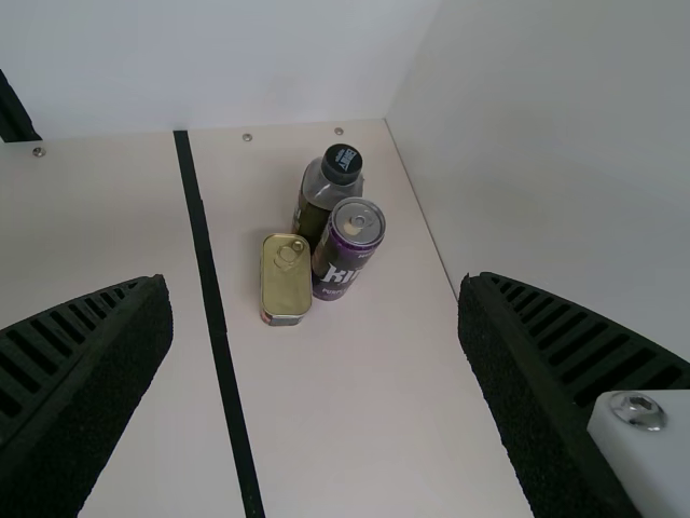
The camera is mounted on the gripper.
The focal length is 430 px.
### After a left-right flip of the image, is the dark strip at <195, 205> to the left or right of the black cap at <341, 164>?
Right

### Swinging the camera right or left would put the dark strip closer to the centre of view. Which is it?
Left

